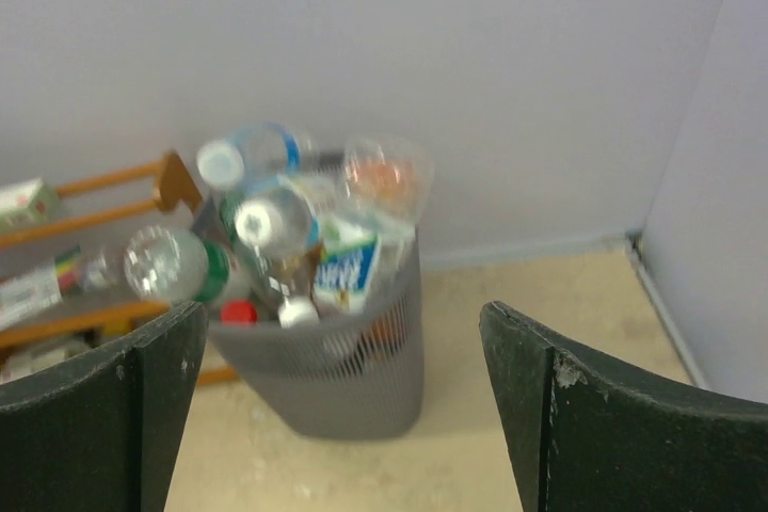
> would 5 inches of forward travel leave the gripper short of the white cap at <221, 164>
Yep
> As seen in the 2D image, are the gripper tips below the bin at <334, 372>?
Nope
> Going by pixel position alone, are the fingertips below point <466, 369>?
Nope
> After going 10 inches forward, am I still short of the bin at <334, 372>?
Nope
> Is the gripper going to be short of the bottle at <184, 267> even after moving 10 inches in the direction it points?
Nope
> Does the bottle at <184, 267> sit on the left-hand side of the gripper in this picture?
Yep
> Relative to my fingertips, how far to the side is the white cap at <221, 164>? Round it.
4 inches to the left
